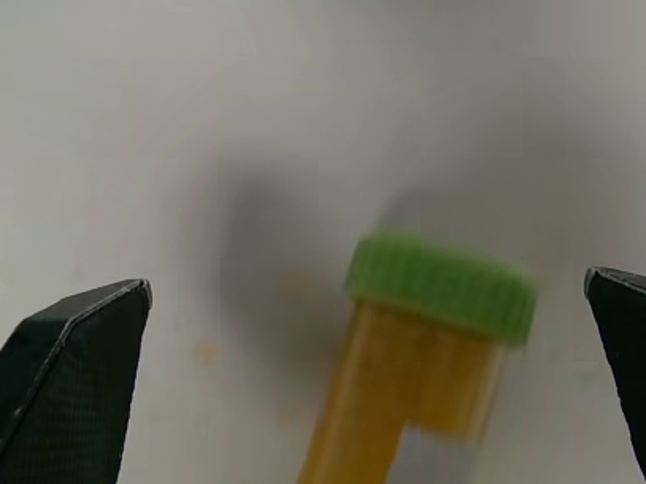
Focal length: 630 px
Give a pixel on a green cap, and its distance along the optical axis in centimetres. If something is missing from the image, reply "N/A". column 442, row 288, 10.9cm
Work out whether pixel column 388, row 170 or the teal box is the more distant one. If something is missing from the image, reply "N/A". N/A
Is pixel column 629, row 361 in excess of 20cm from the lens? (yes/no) no
